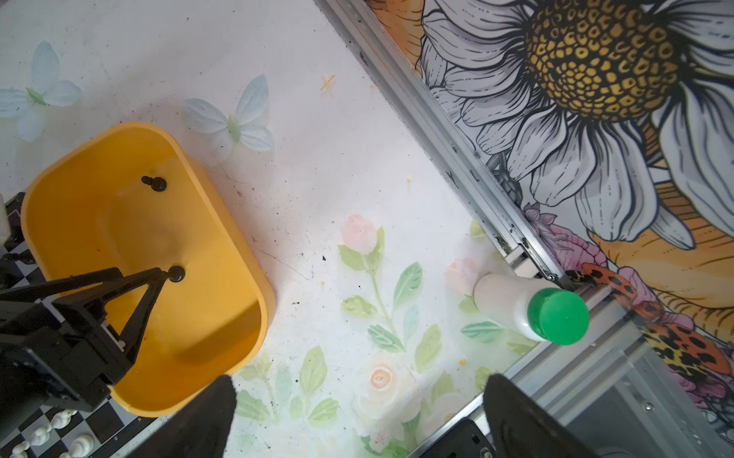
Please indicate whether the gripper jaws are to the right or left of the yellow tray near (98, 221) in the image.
right
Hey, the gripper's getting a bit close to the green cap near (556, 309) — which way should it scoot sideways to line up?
right
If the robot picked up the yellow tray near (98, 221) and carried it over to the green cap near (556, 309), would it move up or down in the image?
down
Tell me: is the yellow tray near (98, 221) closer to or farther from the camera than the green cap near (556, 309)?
farther
